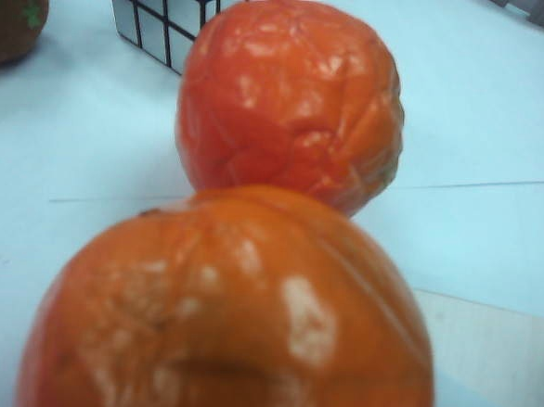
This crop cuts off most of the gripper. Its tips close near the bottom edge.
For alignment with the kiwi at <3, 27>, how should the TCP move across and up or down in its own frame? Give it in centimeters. Move 10.0 cm to the left and 6.6 cm up.
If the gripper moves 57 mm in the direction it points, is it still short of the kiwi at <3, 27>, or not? Yes.
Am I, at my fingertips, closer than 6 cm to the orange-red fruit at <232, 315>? Yes.
